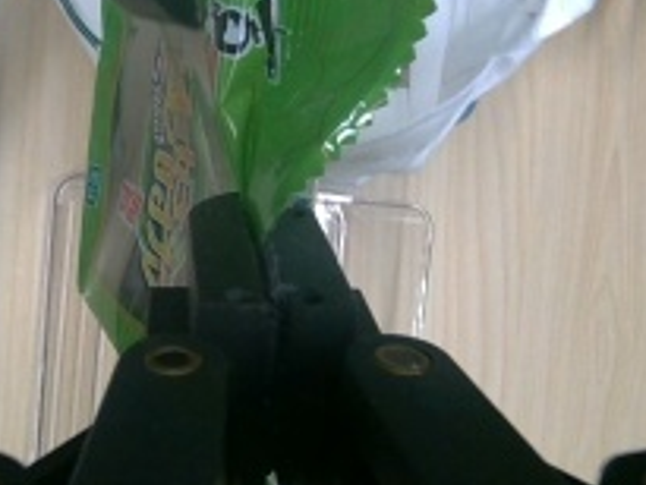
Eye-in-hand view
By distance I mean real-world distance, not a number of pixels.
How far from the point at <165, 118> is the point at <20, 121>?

223 millimetres

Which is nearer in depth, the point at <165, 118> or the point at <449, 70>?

the point at <165, 118>

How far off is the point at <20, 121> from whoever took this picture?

300 millimetres

